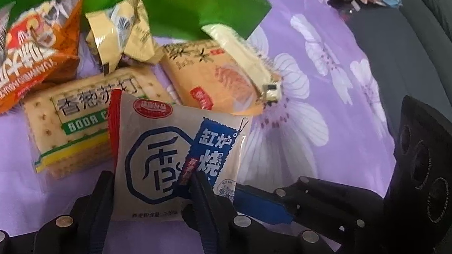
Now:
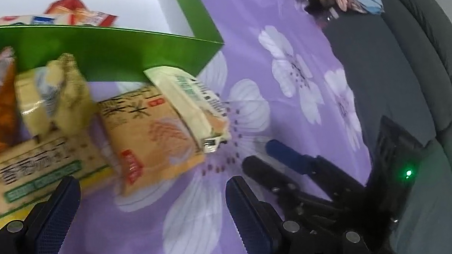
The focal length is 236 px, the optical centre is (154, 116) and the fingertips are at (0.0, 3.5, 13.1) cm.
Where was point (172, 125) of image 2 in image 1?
[234, 72]
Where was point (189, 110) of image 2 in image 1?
[248, 61]
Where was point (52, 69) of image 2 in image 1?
[122, 5]
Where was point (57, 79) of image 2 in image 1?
[128, 13]
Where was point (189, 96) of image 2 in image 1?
[246, 48]
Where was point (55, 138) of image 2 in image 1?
[121, 74]
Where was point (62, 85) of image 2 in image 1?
[133, 19]
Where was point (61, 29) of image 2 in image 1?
out of view
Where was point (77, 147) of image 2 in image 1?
[144, 85]
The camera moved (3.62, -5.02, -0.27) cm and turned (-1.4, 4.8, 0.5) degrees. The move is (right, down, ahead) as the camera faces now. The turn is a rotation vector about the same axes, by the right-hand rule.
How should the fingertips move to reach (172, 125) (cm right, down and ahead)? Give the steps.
In image 1: (234, 72)
Lens distortion: small
Corrected for the turn = (234, 72) rotated by (1.4, -4.8, -0.5) degrees = (212, 67)
Parallax in y = 67 - 125 = -58 px
Pixels from centre = 67 - 116 = -49 px
Depth = (focal length * move down - pixels from centre * move ahead) / parallax = (236 * (-5.02) - (-49) * (-0.27)) / (-58) = (-1184.72 - 13.23) / (-58) = -1197.95 / (-58) = 20.7 cm
Right of the camera = (x - centre x) * depth / focal length = (172 - 154) * 20.7 / 236 = 1.6 cm
Down from the camera = (y - centre y) * depth / focal length = (125 - 116) * 20.7 / 236 = 0.8 cm
Offset = (right, down, depth) - fingertips = (1.6, 0.8, 20.7) - (0.0, 3.5, 13.1) = (1.6, -2.7, 7.6) cm
Is that point where the fingertips would close? no
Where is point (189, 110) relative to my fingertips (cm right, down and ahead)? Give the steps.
In image 1: (248, 61)
Lens distortion: too large to triangulate
Depth ~ 20.3 cm
Right of the camera = (x - centre x) * depth / focal length = (189 - 154) * 20.3 / 236 = 3.0 cm
Down from the camera = (y - centre y) * depth / focal length = (110 - 116) * 20.3 / 236 = -0.5 cm
Offset = (right, down, depth) - fingertips = (3.0, -0.5, 20.3) - (0.0, 3.5, 13.1) = (3.0, -4.0, 7.2) cm
Is that point where the fingertips would close? no
